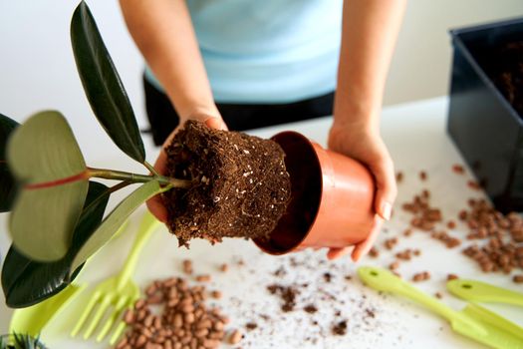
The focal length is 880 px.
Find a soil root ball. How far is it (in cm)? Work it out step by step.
Position in the image: (225, 184)
Opposite edges: (166, 174), (290, 196)
Span in the image = sqrt((290 - 166)^2 + (196 - 174)^2) = 126 px
Physical span: about 11.4 cm
Depth = focal length * physical span / span in the image = 880 * 11.4 / 126 = 79.6 cm
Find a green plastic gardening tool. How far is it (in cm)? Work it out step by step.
Position in the image: (116, 291)
Opposite edges: (88, 338), (153, 216)
Span in the image = sqrt((153 - 88)^2 + (338 - 216)^2) = 138 px
Physical span: about 15.4 cm
Depth = focal length * physical span / span in the image = 880 * 15.4 / 138 = 98.2 cm
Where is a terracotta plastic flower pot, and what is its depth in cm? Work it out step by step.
Position in the image: (321, 199)
Opposite edges: (319, 246), (324, 150)
Span in the image = sqrt((324 - 319)^2 + (246 - 150)^2) = 96 px
Physical span: about 9.9 cm
Depth = focal length * physical span / span in the image = 880 * 9.9 / 96 = 90.8 cm
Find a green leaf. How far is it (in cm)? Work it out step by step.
Position in the image: (51, 202)
Opposite edges: (45, 260), (47, 111)
Span in the image = sqrt((47 - 45)^2 + (260 - 111)^2) = 149 px
Physical span: about 10.6 cm
Depth = focal length * physical span / span in the image = 880 * 10.6 / 149 = 62.6 cm
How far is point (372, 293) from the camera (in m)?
0.97
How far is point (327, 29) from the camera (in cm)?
109.5
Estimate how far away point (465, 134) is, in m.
1.11
